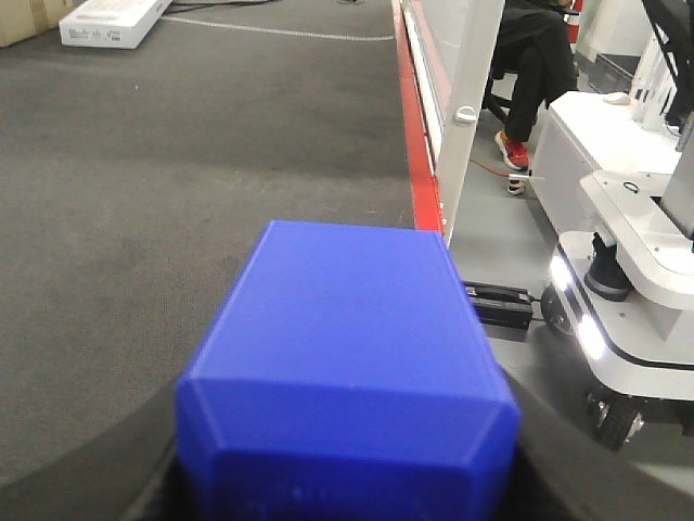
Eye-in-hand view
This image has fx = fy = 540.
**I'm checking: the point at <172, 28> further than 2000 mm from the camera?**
no

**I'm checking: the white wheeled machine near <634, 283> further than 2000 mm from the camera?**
no

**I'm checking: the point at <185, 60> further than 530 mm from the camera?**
yes

